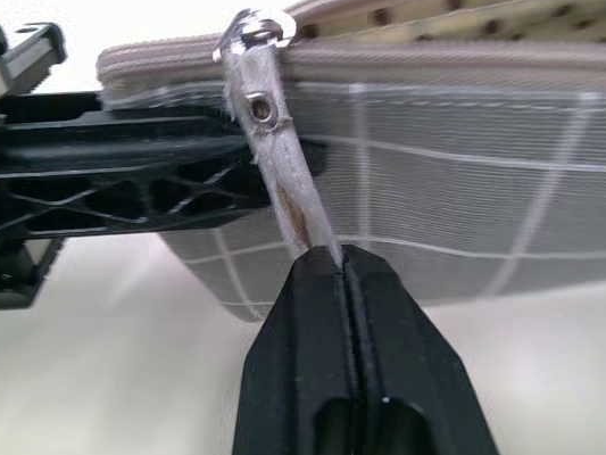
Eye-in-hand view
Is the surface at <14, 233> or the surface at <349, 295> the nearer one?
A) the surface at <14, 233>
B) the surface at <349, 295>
B
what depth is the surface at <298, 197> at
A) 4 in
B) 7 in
A
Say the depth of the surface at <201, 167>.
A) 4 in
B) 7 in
A
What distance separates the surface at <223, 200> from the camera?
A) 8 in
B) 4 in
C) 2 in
B
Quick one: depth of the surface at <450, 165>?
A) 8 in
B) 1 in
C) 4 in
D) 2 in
C
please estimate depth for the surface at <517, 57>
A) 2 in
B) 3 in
B
